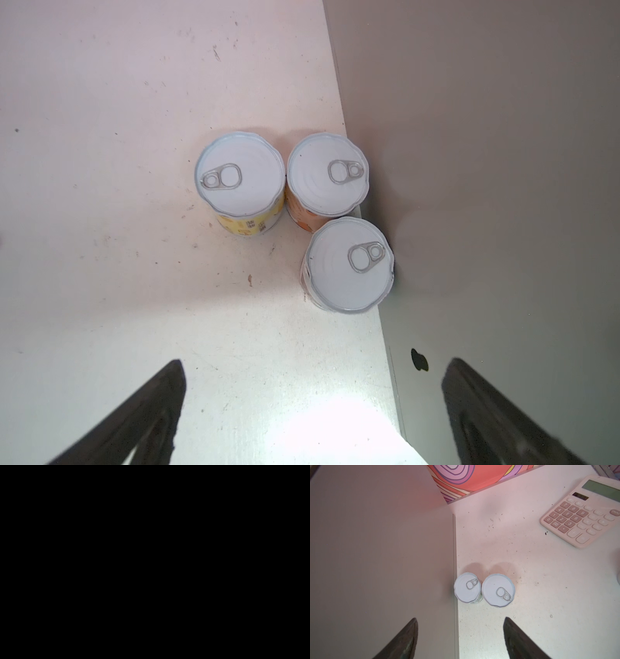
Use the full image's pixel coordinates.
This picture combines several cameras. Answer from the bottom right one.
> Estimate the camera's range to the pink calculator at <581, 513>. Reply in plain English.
10.8 in.
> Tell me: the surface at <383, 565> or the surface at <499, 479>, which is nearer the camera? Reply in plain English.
The surface at <383, 565>, I think.
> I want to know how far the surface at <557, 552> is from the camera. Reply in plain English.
Depth: 11.2 in.
